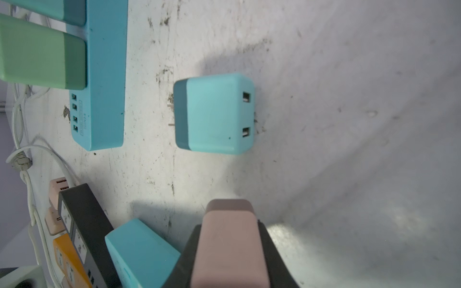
Depth-wise, which is further back, the green charger at [42, 54] or the teal plug at [215, 99]? Answer in a sentence.
When the green charger at [42, 54] and the teal plug at [215, 99] are compared by camera distance, the farther is the green charger.
Any idea how wide the teal plug at [215, 99] is? Answer in a sentence.
The width across the teal plug at [215, 99] works out to 48 mm.
Give the 3D distance separating the teal plug at [215, 99] and the green charger at [42, 54]. Answer in a sentence.
The distance from the teal plug at [215, 99] to the green charger at [42, 54] is 139 mm.
